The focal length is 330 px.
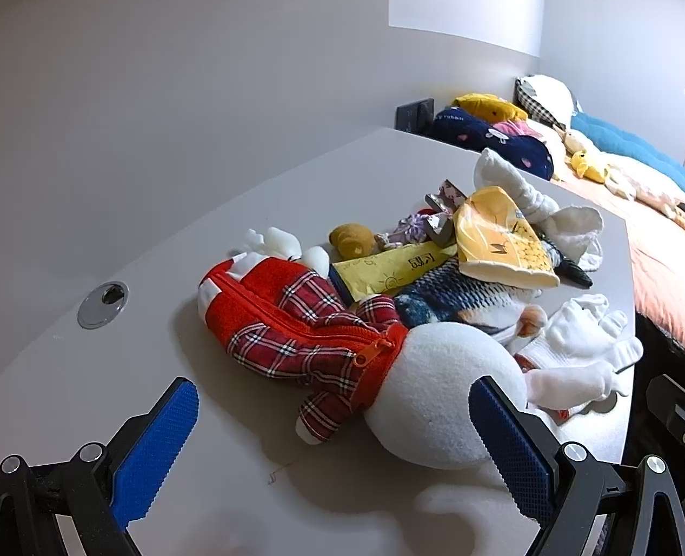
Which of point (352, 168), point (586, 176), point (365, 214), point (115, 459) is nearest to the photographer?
point (115, 459)

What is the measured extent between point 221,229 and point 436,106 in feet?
2.23

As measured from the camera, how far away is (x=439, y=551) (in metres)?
0.13

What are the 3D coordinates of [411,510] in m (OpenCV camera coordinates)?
(0.040, 0.129, 0.151)

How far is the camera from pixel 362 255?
292mm

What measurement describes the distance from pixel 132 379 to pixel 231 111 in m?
0.32

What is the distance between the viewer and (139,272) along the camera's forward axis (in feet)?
1.02

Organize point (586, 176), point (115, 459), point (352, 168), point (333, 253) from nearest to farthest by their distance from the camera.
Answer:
1. point (115, 459)
2. point (333, 253)
3. point (352, 168)
4. point (586, 176)

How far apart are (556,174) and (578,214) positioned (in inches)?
43.10

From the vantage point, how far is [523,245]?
23.4 cm

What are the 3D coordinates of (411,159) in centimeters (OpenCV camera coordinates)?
(11.1, -19.1, 50.6)

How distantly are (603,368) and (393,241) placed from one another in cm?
21.6

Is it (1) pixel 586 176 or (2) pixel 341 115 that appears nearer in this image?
(2) pixel 341 115

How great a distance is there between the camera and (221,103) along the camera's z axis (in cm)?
34.3

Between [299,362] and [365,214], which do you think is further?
[365,214]

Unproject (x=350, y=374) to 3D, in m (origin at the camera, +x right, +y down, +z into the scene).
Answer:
(0.004, 0.048, 0.160)

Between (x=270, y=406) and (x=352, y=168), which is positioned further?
(x=352, y=168)

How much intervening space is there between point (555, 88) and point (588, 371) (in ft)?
6.76

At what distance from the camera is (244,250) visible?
33.7cm

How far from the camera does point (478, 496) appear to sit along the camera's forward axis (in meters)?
0.15

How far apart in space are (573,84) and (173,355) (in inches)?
123.90

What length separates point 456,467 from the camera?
13.9 cm

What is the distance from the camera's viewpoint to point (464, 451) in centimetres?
13.3
